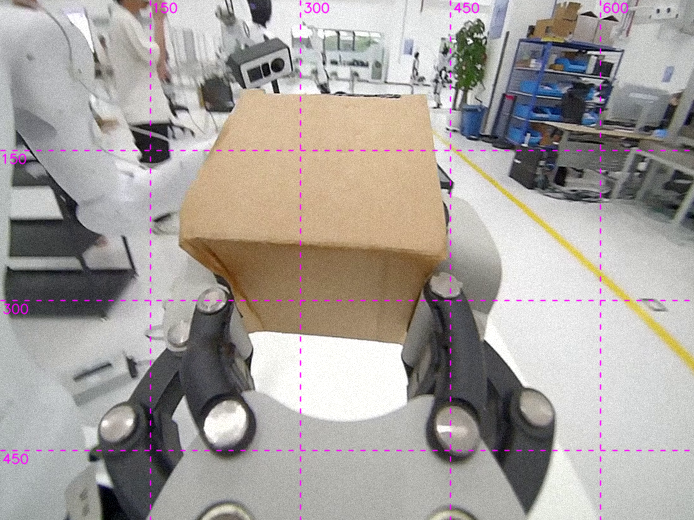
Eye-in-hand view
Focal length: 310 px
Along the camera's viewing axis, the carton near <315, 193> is 9.3 cm out.
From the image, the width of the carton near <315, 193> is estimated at 7.7 cm.
